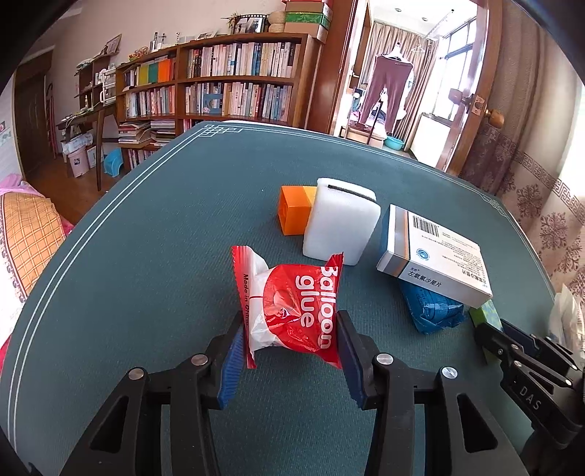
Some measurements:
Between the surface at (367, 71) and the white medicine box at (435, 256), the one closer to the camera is the white medicine box at (435, 256).
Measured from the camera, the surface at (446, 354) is 13 cm away.
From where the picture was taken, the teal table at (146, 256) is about 16 cm away.
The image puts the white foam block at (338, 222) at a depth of 15 cm.
